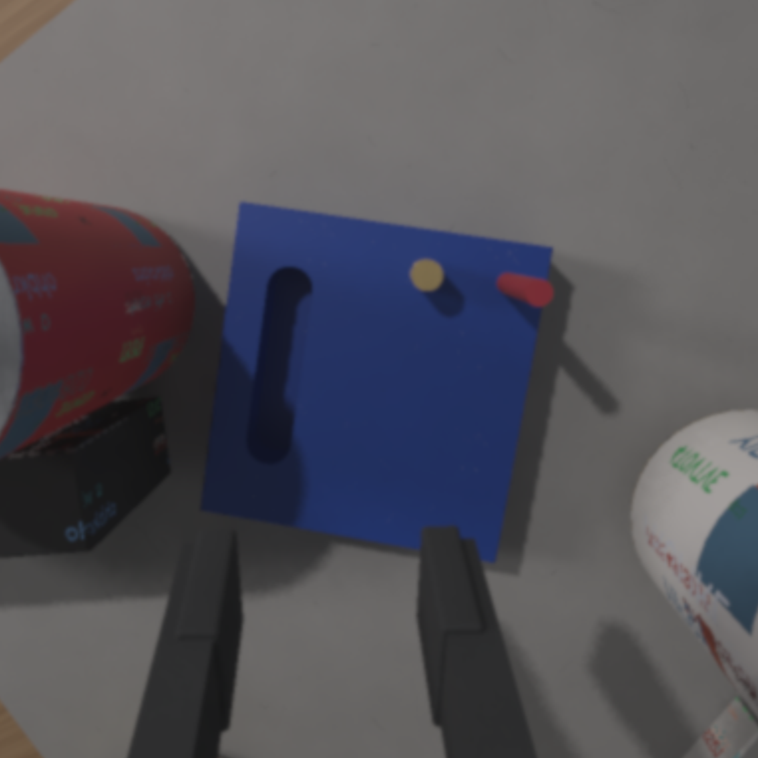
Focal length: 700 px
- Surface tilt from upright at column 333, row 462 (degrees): 90°
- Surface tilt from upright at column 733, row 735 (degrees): 0°
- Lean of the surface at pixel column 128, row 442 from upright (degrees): 0°
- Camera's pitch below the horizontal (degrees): 79°
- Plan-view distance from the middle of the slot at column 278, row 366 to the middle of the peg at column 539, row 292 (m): 0.08 meters
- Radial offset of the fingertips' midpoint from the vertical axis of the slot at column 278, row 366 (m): 0.03 meters
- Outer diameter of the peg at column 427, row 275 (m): 0.01 meters
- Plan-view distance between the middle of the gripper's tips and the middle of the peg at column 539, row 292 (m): 0.06 meters
